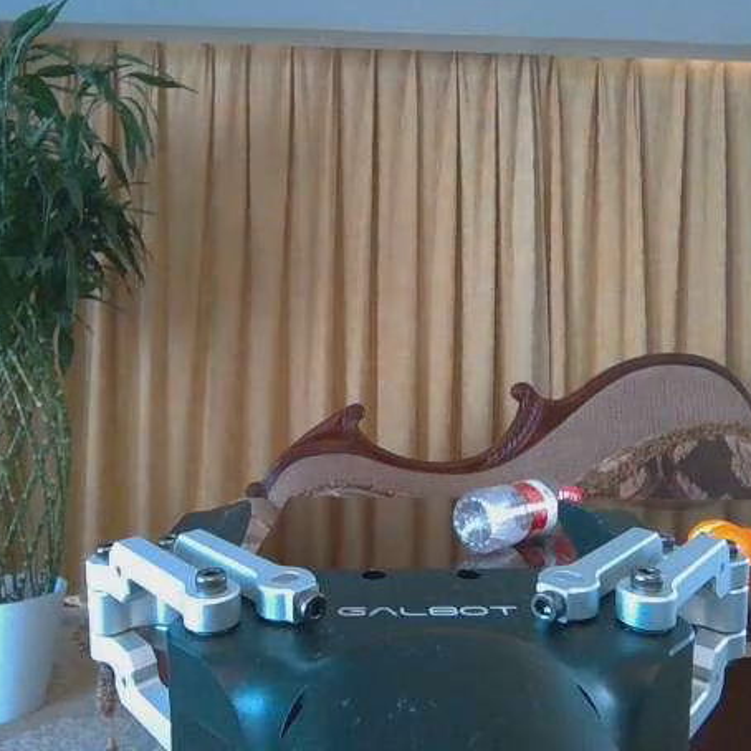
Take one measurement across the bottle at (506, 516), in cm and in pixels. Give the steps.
True size ≈ 6.0 cm
Edge pixels: (498, 486), (513, 544)
Apparent size = √((513 − 498)² + (544 − 486)²) = 60 px
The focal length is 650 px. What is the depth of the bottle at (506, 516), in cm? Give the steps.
Depth = focal length × true size ÷ apparent size = 650 × 6.0 ÷ 60 = 65.0 cm
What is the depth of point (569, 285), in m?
2.700
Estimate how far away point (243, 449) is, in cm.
263.2
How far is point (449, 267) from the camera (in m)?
2.648
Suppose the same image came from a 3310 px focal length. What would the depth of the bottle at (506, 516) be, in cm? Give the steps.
Depth = focal length × true size ÷ apparent size = 3310 × 6.0 ÷ 60 = 331.0 cm
